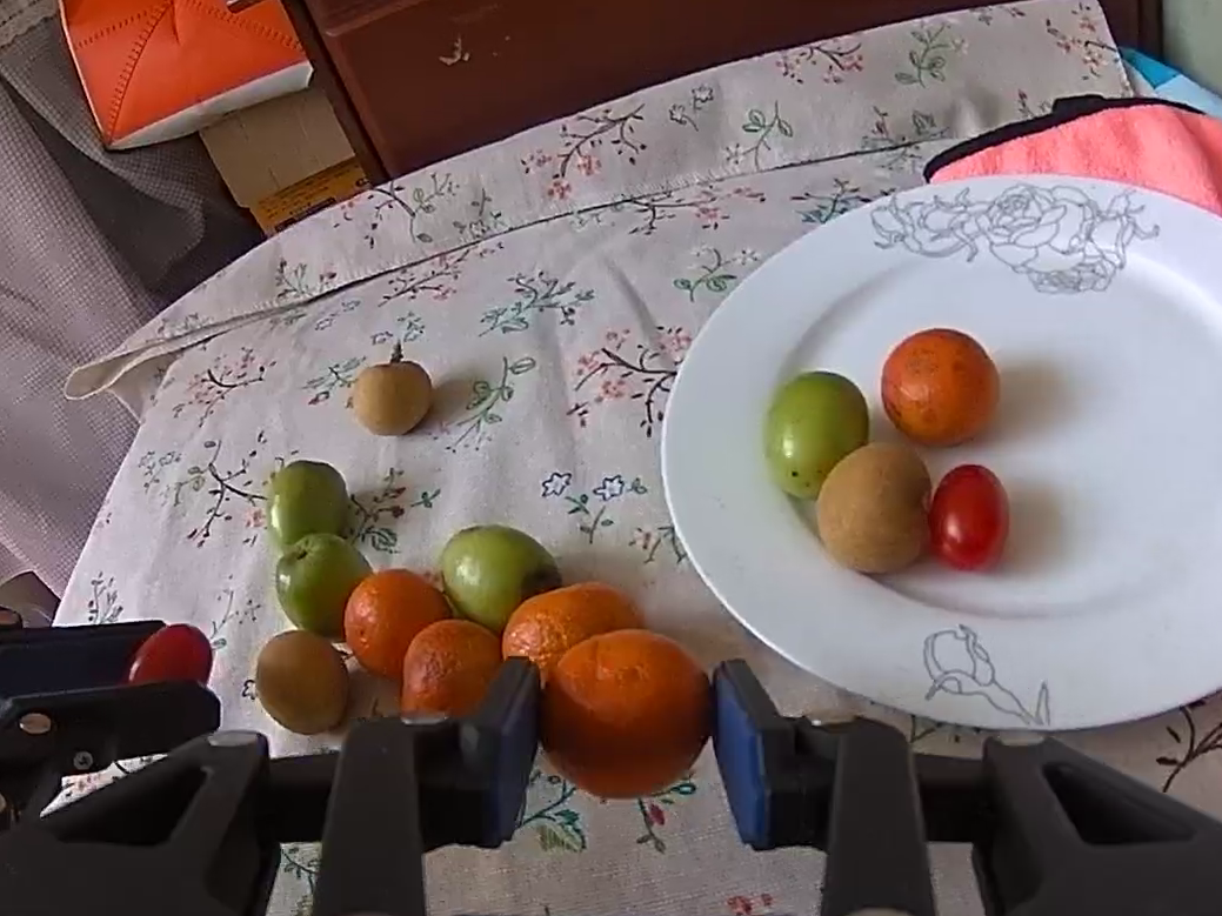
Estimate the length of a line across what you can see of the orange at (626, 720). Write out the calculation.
Actual span: about 2.6 cm
Endpoints: (626, 630), (626, 796)
Span in pixels = 796 - 630 = 166 px
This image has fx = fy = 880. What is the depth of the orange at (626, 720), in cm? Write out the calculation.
Depth = focal length * actual span / span in pixels = 880 * 2.6 / 166 = 13.8 cm
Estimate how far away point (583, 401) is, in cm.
29.2
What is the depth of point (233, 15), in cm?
44.4
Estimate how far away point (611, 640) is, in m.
0.135
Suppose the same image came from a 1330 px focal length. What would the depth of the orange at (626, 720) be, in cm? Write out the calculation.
Depth = focal length * actual span / span in pixels = 1330 * 2.6 / 166 = 20.8 cm
